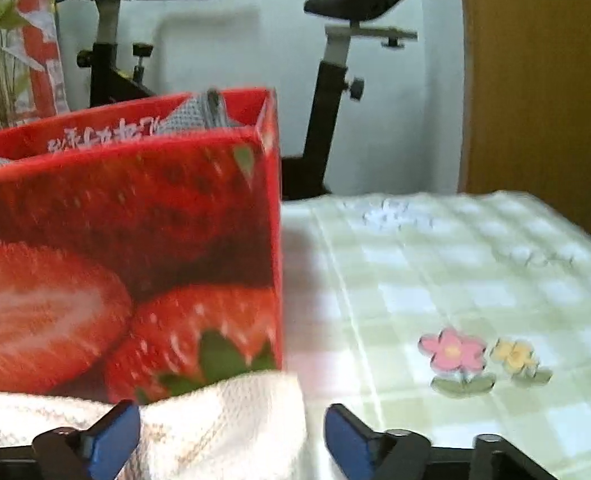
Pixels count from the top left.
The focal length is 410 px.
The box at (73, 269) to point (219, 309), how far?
about 6.2 centimetres
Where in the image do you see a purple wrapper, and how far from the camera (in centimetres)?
I can't find the purple wrapper in this picture.
